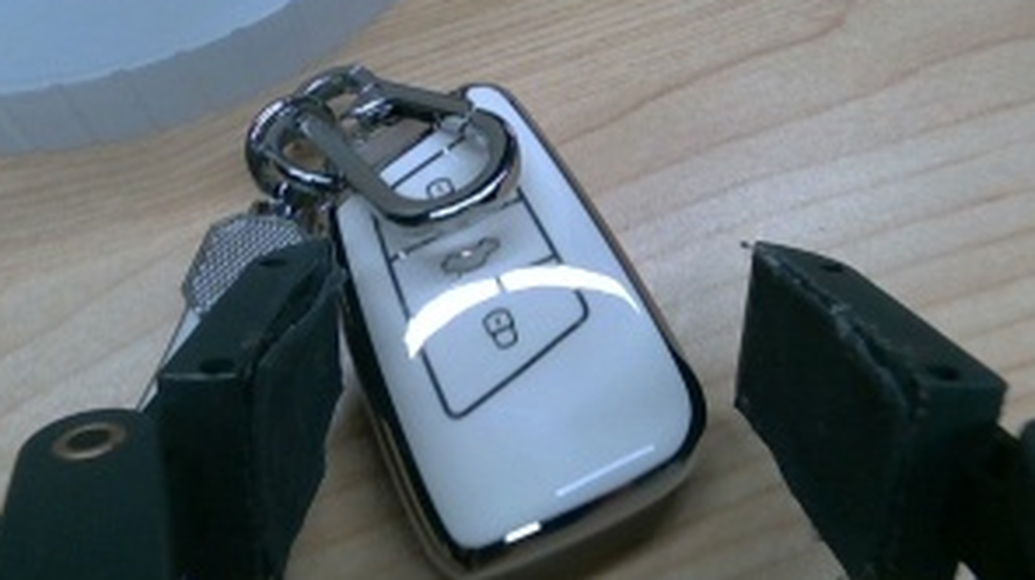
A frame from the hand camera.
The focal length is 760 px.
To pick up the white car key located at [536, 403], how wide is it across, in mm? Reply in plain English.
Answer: The white car key located at [536, 403] is roughly 38 millimeters across.
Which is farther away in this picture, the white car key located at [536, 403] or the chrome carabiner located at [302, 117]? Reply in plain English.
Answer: Of the white car key located at [536, 403] and the chrome carabiner located at [302, 117], the camera is farther from the chrome carabiner.
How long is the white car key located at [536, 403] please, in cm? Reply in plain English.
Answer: The object referred to as the white car key located at [536, 403] is roughly 6.0 centimeters long.
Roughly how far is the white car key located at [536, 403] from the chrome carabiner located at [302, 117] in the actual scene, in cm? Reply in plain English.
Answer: Measured point to point, the white car key located at [536, 403] and the chrome carabiner located at [302, 117] are 5.7 centimeters apart.
